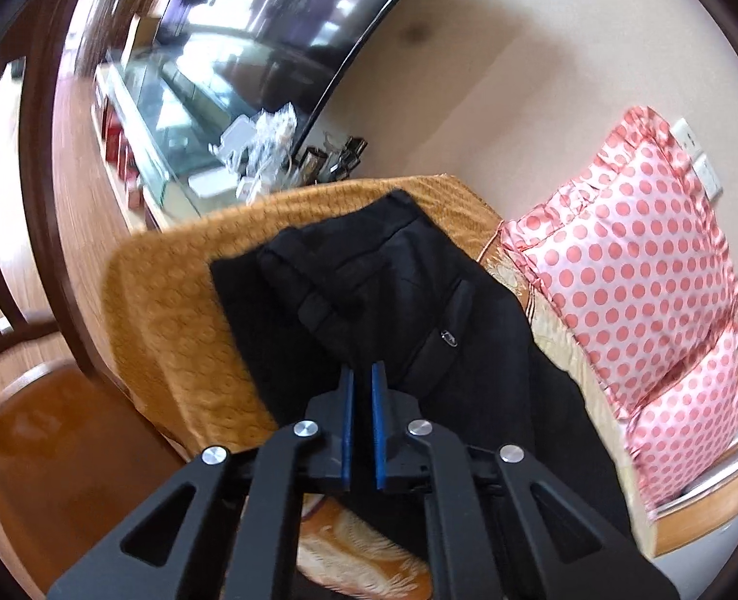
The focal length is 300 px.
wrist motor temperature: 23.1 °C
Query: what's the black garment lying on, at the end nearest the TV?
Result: It's lying on a mustard-yellow patterned cloth.
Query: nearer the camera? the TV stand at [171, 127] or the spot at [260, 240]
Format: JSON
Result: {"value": "spot at [260, 240]"}
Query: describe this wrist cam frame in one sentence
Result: A black two-jaw gripper is over a black garment laid on a mustard-coloured cloth, with pink polka-dot cushions to the right, a wooden chair to the left and a TV by a glass-topped cabinet behind.
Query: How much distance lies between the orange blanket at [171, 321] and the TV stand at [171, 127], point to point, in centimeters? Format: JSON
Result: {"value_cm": 83.4}
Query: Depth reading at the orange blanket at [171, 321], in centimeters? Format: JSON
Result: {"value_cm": 12.0}
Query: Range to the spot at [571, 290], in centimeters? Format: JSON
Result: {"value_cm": 41.8}
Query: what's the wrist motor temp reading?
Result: 23.1 °C
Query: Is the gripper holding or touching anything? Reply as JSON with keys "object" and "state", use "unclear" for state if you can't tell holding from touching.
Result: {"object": "black garment", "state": "unclear"}
